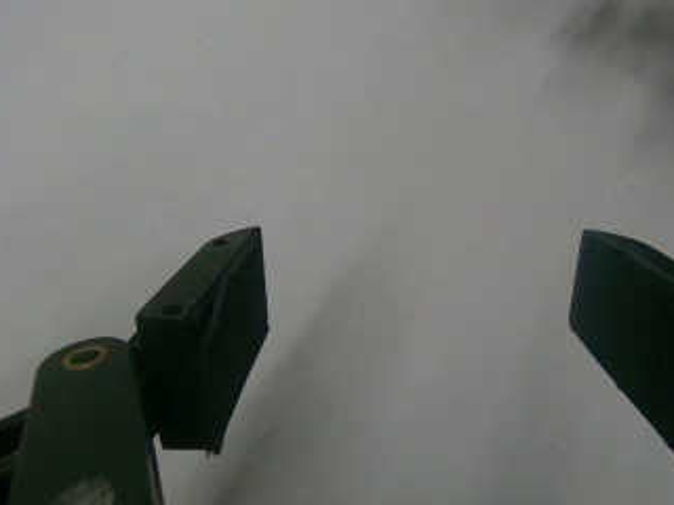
the surface at (x=49, y=280) or the surface at (x=533, y=55) nearer to camera
surface at (x=49, y=280)
Camera-to-surface at (x=443, y=24) range in cm? Number only.
24.1
How far into the scene is the surface at (x=321, y=203), counting from the camera in cm? Number only.
17.1
Checking: how far is the surface at (x=399, y=205) from my camera right now in cm? Number only.
17.6
Looking at this photo, what's the depth of the surface at (x=554, y=83) in cm? Number only.
23.3
Tell me the distance from the viewpoint to the surface at (x=639, y=451). [cm] Number only.
14.2
